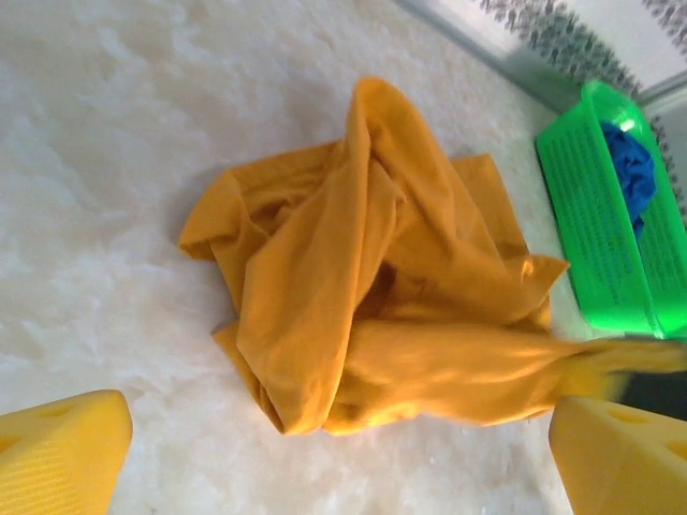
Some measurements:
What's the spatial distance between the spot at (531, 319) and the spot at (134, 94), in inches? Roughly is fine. 12 inches
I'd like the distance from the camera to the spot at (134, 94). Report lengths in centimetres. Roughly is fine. 28 centimetres
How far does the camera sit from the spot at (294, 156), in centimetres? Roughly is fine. 34 centimetres
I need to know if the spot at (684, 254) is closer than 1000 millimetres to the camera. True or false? True
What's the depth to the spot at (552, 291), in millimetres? 568 millimetres
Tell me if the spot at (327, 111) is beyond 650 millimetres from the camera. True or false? False
